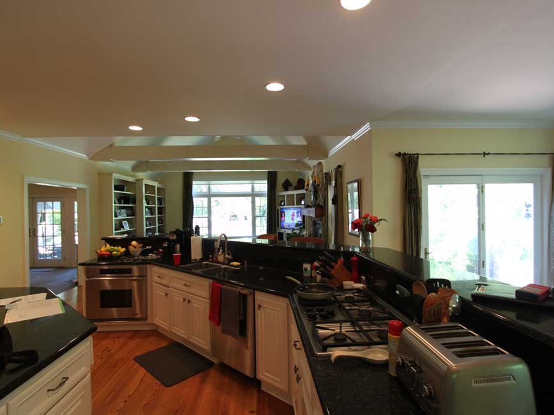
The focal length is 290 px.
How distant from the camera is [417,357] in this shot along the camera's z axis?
905 millimetres

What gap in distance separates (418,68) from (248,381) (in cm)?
288

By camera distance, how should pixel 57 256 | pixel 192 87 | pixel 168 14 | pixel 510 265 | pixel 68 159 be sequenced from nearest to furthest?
1. pixel 168 14
2. pixel 192 87
3. pixel 510 265
4. pixel 68 159
5. pixel 57 256

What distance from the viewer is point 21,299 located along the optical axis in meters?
2.05

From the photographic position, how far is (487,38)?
173 centimetres

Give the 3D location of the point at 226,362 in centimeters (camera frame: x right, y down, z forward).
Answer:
(-45, 140, 262)

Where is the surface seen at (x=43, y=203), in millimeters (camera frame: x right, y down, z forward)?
(-5971, -113, 7494)

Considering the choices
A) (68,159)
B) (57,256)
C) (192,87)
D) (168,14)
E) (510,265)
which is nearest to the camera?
(168,14)

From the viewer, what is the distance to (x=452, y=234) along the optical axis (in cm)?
355

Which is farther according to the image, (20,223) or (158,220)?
(158,220)

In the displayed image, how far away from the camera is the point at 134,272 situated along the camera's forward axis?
11.8 feet

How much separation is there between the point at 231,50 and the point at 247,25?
27 centimetres

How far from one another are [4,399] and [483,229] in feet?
14.3

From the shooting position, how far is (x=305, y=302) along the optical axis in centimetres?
187

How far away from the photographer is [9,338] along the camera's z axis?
51.2 inches

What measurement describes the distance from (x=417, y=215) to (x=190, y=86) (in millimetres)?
2758

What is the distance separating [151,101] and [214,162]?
4918 mm

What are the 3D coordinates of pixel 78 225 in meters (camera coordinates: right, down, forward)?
(-3.87, 0.35, 5.70)

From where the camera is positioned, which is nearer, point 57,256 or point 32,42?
point 32,42

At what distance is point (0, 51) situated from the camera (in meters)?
1.81

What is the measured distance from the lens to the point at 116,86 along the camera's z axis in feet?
7.70

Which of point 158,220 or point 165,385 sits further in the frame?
point 158,220

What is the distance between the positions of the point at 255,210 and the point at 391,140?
6137 millimetres
